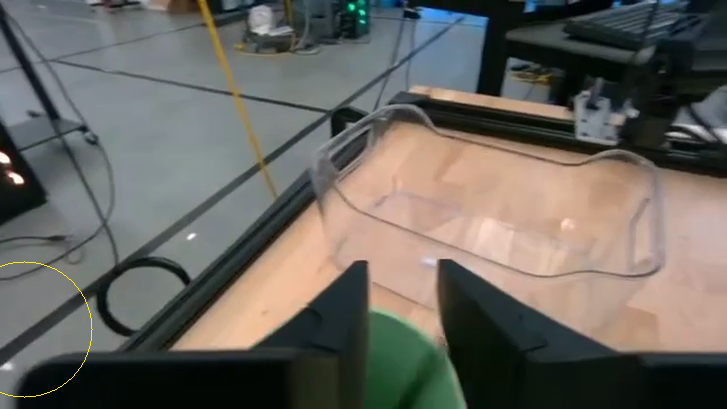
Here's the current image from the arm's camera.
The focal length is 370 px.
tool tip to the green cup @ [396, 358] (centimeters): 7.1
